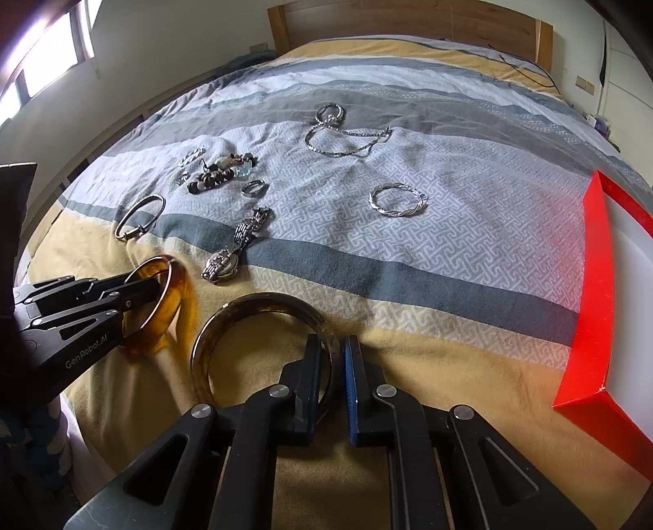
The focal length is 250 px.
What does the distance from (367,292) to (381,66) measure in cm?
79.6

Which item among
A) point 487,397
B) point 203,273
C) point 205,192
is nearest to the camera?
point 487,397

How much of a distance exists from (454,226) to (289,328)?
0.11 meters

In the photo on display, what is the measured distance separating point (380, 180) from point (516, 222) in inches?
4.13

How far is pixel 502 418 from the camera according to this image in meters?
0.08

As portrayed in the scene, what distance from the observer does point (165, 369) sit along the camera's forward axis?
0.343ft

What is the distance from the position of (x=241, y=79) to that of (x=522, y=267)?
1259mm

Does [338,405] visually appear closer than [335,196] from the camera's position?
Yes

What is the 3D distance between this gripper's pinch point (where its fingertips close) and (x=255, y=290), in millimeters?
52

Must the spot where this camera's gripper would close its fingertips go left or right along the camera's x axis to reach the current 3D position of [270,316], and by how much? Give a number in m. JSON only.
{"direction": "left", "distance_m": 0.032}

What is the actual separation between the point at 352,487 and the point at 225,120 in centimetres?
49.7

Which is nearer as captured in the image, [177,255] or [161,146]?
[177,255]

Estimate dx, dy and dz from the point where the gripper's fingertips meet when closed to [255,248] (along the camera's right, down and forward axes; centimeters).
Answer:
(-4.9, -5.5, 2.3)

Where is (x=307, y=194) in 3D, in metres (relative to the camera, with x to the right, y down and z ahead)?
(-0.018, -0.061, 0.177)

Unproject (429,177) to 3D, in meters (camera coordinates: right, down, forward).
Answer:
(0.074, -0.077, 0.171)

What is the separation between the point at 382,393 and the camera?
0.242 feet

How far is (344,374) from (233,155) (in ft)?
0.79

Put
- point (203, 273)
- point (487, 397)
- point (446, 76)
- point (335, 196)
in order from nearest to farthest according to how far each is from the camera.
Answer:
point (487, 397), point (203, 273), point (335, 196), point (446, 76)

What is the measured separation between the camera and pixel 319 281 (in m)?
0.13

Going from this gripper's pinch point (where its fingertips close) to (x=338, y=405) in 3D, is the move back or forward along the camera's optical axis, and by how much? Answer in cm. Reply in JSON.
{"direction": "back", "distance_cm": 3.3}

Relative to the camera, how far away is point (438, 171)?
0.17 meters

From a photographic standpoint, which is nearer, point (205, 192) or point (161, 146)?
point (205, 192)

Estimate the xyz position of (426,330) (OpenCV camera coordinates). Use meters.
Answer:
(0.043, 0.024, 0.107)

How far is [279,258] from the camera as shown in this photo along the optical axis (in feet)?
0.47

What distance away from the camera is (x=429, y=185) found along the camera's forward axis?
166 millimetres

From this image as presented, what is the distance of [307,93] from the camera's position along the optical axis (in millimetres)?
351

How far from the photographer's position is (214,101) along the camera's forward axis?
0.54 m
